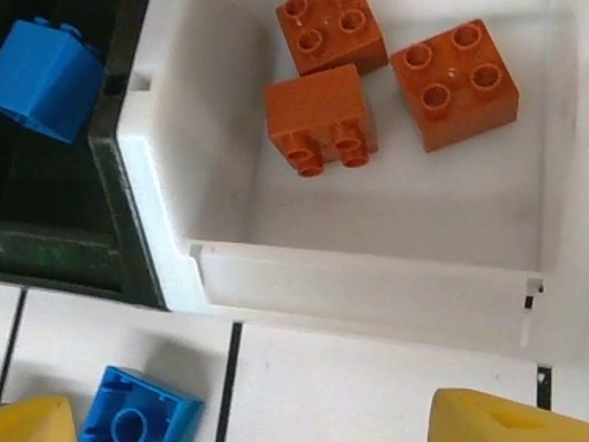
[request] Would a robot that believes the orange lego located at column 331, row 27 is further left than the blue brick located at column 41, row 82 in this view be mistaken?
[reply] yes
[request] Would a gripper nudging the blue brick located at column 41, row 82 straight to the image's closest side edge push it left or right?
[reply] left
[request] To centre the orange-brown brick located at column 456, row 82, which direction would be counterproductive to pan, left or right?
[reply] left
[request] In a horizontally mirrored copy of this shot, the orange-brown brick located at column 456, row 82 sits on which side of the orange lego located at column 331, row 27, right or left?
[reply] left
